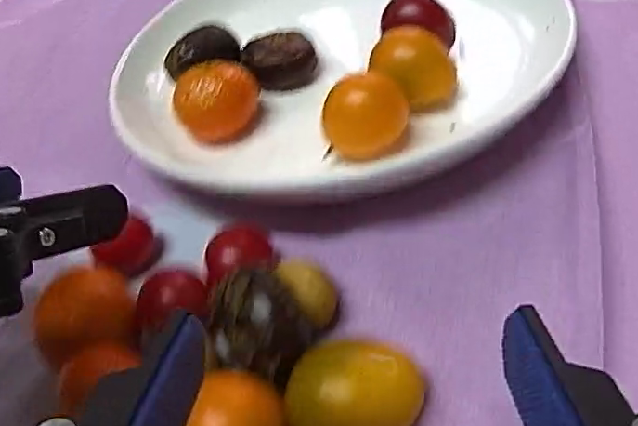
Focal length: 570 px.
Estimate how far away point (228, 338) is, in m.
0.172
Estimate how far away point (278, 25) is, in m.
0.368
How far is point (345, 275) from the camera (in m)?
0.219
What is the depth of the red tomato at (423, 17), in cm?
28.9
